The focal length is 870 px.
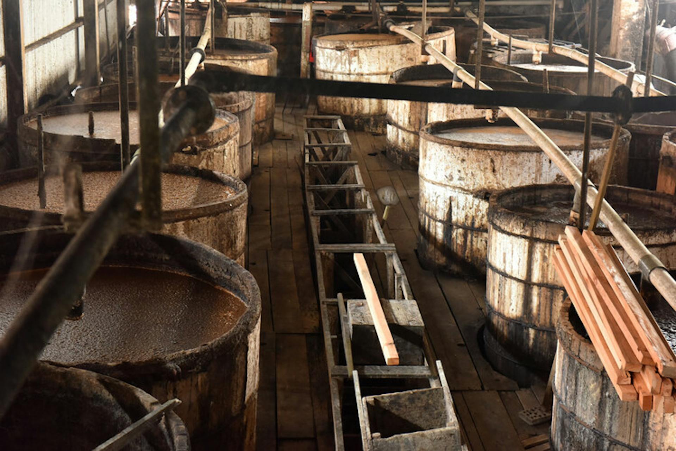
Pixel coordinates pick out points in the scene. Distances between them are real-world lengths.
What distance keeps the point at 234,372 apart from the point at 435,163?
4.85 m

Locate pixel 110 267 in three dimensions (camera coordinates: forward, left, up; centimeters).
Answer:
(407, 107, -20)

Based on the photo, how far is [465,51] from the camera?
15570 millimetres

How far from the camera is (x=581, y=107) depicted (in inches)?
87.9

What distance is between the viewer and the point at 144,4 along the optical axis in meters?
1.49

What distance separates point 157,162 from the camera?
4.82 ft

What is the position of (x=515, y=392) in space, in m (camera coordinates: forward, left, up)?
(6.20, -1.27, -1.19)

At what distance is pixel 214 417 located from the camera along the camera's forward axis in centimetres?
319

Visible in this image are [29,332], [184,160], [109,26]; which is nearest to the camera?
[29,332]

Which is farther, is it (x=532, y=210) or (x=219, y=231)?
(x=532, y=210)

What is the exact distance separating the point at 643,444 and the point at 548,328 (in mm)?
2173

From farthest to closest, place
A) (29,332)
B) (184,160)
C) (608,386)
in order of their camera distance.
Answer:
(184,160)
(608,386)
(29,332)

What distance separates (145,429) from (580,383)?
8.43 ft

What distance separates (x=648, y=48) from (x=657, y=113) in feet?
15.7

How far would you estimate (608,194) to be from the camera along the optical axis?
21.6 feet

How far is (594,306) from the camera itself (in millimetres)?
3875

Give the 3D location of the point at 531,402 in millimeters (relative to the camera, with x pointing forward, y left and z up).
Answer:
(6027, -1340, -1230)

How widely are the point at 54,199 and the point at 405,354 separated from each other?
238 centimetres

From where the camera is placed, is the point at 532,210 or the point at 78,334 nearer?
the point at 78,334

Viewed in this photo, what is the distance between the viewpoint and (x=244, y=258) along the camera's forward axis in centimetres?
614

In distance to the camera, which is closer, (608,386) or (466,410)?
(608,386)

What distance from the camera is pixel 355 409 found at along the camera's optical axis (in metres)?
5.70

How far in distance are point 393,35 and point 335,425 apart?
9.58 m
